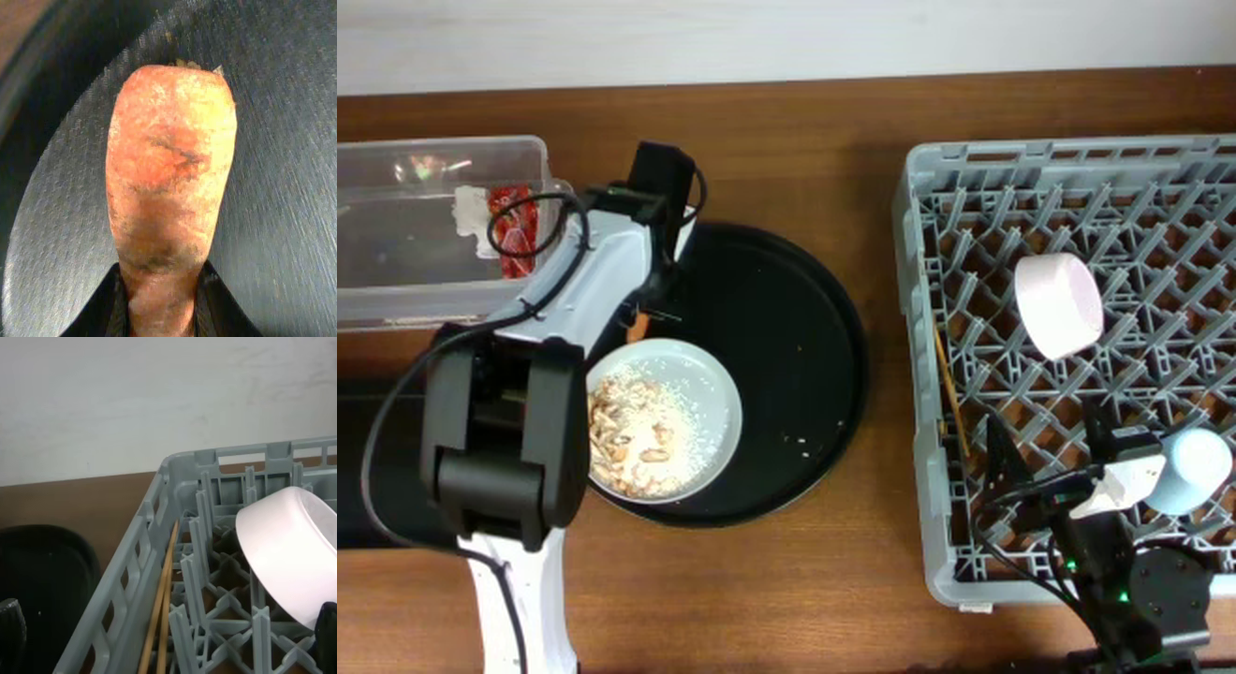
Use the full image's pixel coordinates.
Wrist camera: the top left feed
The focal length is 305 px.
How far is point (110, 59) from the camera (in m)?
0.095
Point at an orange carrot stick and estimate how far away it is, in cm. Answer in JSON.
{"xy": [168, 178], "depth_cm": 7.0}
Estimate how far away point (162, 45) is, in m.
0.094
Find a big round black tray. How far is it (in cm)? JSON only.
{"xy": [332, 188], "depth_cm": 9.7}
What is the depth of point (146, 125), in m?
0.069
